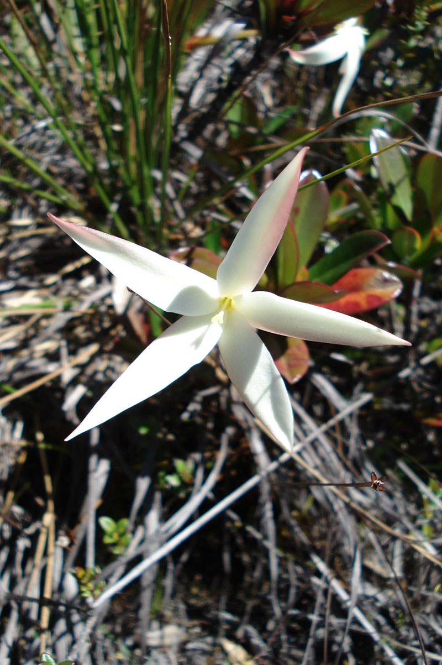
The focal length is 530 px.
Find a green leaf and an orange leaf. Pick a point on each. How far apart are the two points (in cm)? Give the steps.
Green leaf: pixel (302, 228), depth ≈ 15.6 cm
Orange leaf: pixel (365, 290), depth ≈ 14.9 cm
Gap in the image plane ≈ 2.5 cm
Depth gap = 15.6 - 14.9 = 0.7 cm
Total distance = √(gap in the image plane² + depth gap²) = √(2.5² + 0.7²) = 2.6 cm
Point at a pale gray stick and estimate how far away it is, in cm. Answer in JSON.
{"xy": [222, 506], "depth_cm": 15.7}
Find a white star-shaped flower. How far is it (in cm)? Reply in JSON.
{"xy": [219, 313], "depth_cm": 11.5}
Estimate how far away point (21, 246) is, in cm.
20.0
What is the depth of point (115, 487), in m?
0.19
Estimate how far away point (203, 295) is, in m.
0.12
